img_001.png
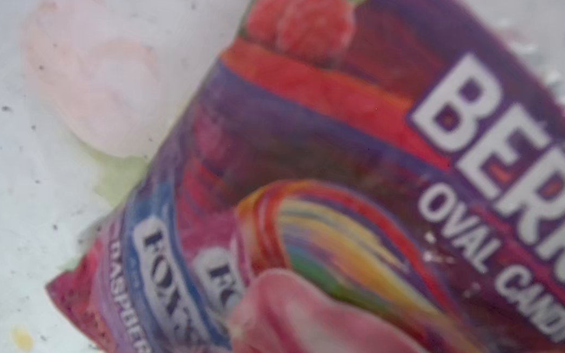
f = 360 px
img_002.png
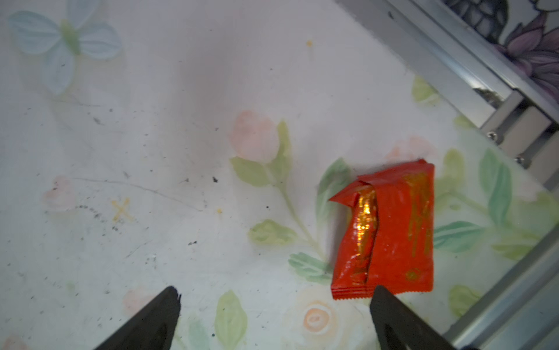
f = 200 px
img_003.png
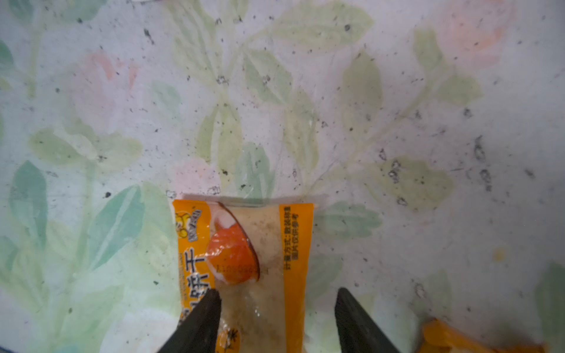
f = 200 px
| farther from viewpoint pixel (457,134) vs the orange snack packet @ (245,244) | Pixel (457,134). |
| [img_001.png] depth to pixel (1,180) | 13 cm. |
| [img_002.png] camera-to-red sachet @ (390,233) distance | 14 cm. |
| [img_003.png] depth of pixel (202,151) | 12 cm. |
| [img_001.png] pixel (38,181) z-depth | 12 cm. |
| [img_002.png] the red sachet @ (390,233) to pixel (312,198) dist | 6 cm. |
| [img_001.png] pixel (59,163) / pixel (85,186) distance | 1 cm. |
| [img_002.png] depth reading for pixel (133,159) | 18 cm. |
